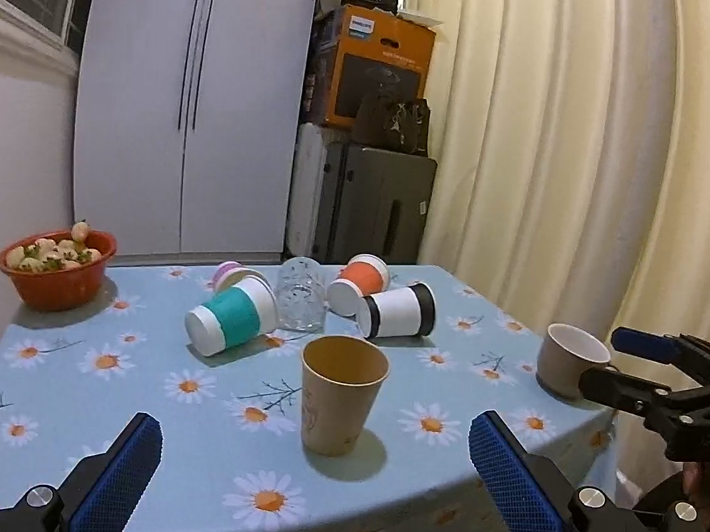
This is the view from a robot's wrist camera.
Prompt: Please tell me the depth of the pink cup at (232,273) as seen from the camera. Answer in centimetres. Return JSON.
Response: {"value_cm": 46.3}

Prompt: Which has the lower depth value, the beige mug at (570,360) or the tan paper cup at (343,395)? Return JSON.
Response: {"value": "tan paper cup"}

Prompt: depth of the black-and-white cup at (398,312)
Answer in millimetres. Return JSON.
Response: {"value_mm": 484}

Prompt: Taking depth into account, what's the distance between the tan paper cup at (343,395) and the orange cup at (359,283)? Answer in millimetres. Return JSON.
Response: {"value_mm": 285}

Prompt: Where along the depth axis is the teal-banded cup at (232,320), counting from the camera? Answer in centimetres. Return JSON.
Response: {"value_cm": 40.8}

